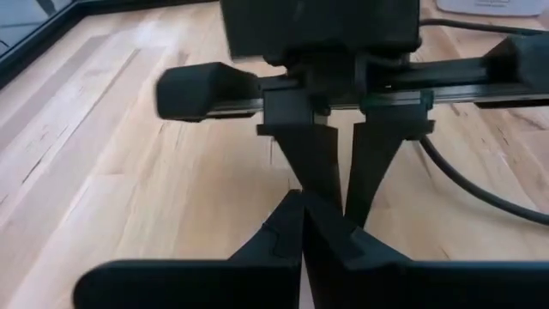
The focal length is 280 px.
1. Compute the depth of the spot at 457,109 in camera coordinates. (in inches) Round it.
8
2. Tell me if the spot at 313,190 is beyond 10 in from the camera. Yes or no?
no
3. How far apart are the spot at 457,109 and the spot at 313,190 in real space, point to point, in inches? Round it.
6
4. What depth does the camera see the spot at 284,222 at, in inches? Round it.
3
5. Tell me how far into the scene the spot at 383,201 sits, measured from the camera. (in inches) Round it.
7
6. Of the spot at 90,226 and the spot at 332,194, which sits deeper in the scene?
spot at 90,226
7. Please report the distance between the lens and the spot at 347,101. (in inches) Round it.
5
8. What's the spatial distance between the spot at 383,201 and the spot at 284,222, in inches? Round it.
4
